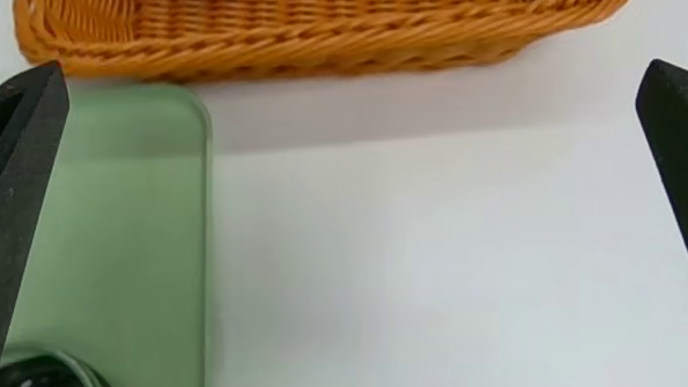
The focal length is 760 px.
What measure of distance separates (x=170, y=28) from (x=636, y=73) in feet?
0.88

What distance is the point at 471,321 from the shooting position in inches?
14.88

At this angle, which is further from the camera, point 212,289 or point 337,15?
point 337,15

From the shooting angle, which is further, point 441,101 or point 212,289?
point 441,101

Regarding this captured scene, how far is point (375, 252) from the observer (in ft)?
1.29

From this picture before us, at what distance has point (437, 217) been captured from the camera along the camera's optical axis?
1.314 ft

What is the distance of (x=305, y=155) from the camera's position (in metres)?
0.42

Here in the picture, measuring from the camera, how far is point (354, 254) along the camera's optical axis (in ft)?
1.29

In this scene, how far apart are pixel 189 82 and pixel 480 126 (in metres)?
0.17

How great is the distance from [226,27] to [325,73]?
64 mm

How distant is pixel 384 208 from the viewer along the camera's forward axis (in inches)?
15.86

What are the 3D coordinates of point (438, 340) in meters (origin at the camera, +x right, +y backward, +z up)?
(0.044, -0.374, -0.070)

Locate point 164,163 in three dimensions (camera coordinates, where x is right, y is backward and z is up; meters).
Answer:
(-0.100, -0.411, 0.017)

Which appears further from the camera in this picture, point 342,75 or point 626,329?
point 342,75

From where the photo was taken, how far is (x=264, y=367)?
0.37 m

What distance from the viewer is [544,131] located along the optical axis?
419 millimetres

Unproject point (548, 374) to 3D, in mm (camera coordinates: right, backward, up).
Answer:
(94, -367, -83)

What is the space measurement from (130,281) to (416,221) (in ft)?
0.50

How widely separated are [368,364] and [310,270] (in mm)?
54

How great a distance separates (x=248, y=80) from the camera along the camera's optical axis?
432mm

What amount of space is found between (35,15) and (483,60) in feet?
0.77
